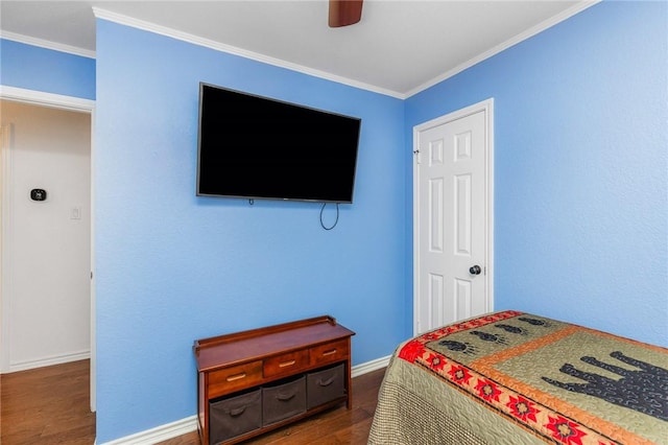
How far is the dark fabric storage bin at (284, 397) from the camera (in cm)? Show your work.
Endpoints: (304, 376), (263, 425)
Real span: about 40.7 cm
Span in the image = sqrt((304 - 263)^2 + (425 - 376)^2) = 64 px
Focal length: about 300 px
Distance from the camera = focal length * real span / span in the image = 300 * 40.7 / 64 = 190.8 cm
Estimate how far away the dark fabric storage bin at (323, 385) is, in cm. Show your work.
Endpoints: (343, 363), (307, 408)
Real span: about 39.8 cm
Span in the image = sqrt((343 - 307)^2 + (408 - 363)^2) = 58 px
Distance from the camera = focal length * real span / span in the image = 300 * 39.8 / 58 = 205.9 cm
